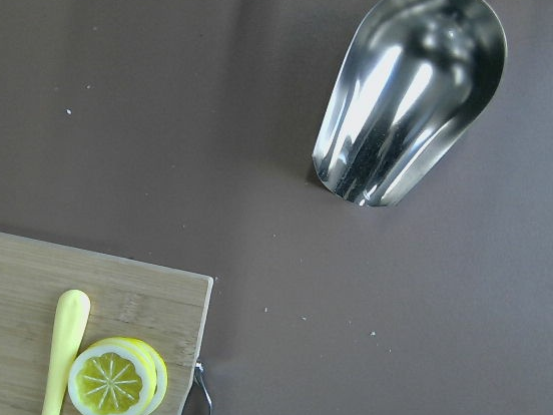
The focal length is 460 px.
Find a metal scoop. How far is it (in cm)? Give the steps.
Location: (421, 70)
Endpoints: (342, 67), (472, 121)
Size in pixels = sqrt((472 - 342)**2 + (121 - 67)**2) = 141 px
Real size ~ 9.3 cm
Distance from the camera = focal length * real size / size in pixels = 460 * 9.3 / 141 = 30.3 cm
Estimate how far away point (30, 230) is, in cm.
34.9
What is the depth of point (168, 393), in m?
0.34
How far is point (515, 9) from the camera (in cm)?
33.2
